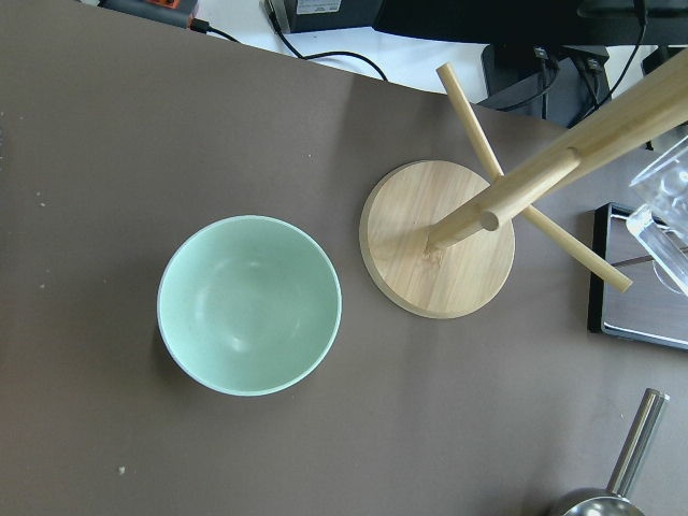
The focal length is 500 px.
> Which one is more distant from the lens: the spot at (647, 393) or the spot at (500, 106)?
the spot at (500, 106)
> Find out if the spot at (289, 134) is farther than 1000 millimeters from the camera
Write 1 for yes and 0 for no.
0
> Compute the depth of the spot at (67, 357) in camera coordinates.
390 millimeters
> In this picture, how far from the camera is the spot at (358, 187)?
464 millimeters
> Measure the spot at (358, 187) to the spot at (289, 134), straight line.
80 millimeters
